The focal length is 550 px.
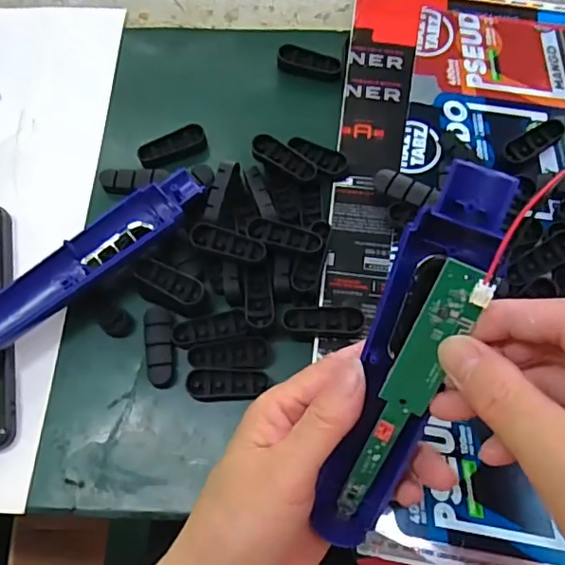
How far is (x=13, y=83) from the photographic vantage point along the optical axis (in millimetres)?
416

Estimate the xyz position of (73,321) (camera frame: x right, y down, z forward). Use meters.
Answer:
(-0.132, 0.025, 0.349)

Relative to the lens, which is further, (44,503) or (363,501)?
(44,503)

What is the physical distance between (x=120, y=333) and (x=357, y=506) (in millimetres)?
170

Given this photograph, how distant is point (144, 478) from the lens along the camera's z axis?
0.313 m

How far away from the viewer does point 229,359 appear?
12.99 inches

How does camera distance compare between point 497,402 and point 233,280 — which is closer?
point 497,402

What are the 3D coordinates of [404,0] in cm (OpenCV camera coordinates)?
(9.1, -21.1, 41.4)

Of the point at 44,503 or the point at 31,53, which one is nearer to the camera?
the point at 44,503

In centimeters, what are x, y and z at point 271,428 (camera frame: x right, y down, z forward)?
(-0.5, 6.5, 24.7)

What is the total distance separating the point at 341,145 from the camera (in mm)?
381

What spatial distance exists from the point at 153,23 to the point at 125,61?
4.3 cm

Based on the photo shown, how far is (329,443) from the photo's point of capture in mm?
231

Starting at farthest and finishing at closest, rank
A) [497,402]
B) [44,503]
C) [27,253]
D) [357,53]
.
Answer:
[357,53]
[27,253]
[44,503]
[497,402]

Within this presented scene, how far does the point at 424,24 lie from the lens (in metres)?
0.409

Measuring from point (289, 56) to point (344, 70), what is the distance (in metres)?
0.043

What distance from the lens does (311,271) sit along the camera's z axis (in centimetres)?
33.5

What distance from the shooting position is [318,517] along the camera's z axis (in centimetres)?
26.4

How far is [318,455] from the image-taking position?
23.0 centimetres

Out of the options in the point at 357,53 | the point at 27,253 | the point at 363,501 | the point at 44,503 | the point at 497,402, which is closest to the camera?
the point at 497,402

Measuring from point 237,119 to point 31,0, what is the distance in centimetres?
21.0

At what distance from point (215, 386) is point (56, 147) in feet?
0.692

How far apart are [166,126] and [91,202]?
80mm
